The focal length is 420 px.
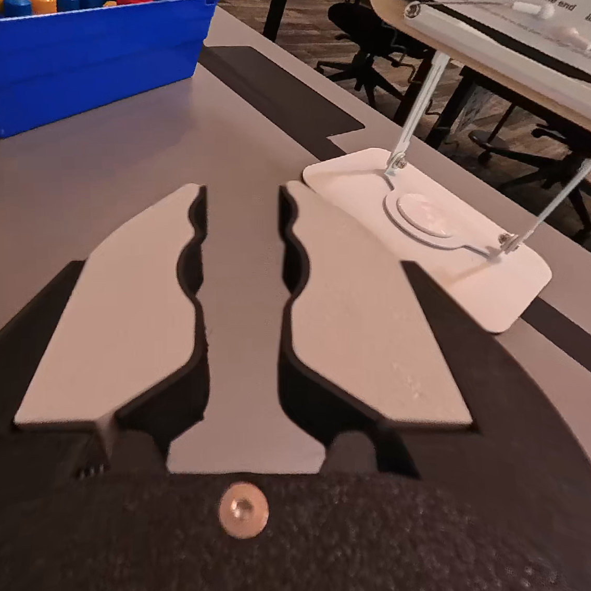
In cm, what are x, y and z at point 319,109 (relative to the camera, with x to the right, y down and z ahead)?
(2.9, -25.3, 53.4)

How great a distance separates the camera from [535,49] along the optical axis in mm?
296

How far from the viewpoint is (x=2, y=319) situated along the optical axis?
223 millimetres

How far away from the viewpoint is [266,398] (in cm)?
25.7

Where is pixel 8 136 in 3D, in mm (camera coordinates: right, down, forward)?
(-244, -134, 306)

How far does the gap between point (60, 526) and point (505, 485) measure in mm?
56

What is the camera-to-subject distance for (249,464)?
0.232 meters

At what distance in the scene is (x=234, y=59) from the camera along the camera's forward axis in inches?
22.00

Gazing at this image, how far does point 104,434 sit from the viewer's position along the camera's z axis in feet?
0.210

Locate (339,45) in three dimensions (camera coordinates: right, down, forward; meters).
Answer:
(0.346, -2.052, 3.161)

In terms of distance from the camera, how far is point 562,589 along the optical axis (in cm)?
5.4

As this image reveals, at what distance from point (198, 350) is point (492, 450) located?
0.152 feet

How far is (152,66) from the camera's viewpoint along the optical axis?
1.315ft

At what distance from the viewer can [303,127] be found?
48.6 centimetres

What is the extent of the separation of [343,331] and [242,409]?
0.178m
